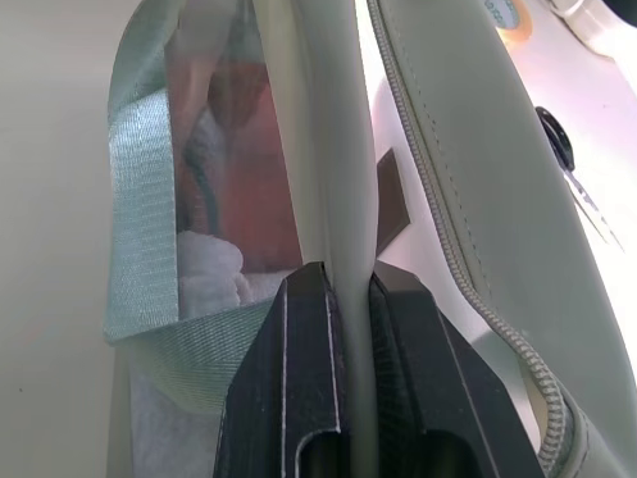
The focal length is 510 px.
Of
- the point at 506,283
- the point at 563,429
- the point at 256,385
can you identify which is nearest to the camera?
the point at 256,385

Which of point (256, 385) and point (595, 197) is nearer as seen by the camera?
point (256, 385)

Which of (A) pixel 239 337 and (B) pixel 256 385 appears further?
(A) pixel 239 337

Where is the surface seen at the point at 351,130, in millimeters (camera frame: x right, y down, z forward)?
(6, -19, 90)

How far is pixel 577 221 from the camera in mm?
123

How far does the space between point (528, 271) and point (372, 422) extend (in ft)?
0.199

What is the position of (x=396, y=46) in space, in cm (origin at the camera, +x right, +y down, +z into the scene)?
(1.9, -4.8, 12.8)

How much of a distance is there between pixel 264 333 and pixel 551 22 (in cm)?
62.8

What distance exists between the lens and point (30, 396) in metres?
0.178

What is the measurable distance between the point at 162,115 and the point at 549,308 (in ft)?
0.415

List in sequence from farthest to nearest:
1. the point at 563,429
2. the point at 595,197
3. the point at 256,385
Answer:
the point at 595,197, the point at 563,429, the point at 256,385

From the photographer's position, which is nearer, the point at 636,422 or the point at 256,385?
the point at 256,385

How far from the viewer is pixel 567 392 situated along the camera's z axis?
9.3 cm

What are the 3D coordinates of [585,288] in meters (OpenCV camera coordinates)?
(0.058, 0.011, 0.114)

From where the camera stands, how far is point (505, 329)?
0.329ft

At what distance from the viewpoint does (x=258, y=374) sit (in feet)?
0.212

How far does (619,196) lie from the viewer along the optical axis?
468mm

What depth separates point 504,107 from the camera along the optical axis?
13.0cm

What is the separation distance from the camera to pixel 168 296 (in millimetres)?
134

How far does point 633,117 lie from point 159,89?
0.564 meters

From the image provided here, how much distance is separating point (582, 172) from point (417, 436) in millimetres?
463

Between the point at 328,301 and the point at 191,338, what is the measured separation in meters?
0.046

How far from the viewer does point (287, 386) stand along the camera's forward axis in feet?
0.203
